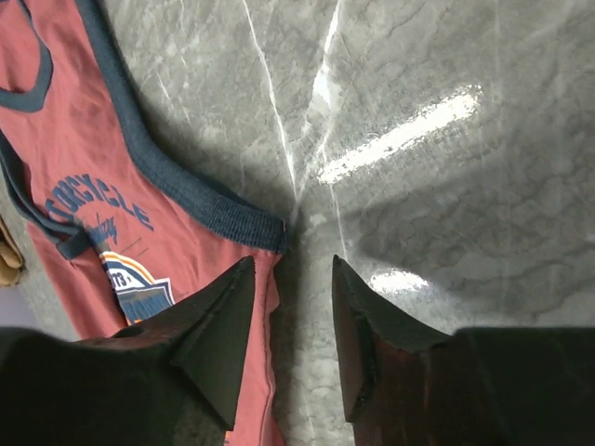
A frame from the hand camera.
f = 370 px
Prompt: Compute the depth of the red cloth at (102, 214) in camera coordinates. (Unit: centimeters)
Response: 29.7 cm

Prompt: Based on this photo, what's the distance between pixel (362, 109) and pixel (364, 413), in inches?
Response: 4.0 in

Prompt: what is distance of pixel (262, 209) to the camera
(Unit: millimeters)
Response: 184 mm

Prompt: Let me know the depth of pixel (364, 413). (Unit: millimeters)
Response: 75 mm

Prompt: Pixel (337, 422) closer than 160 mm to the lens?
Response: no

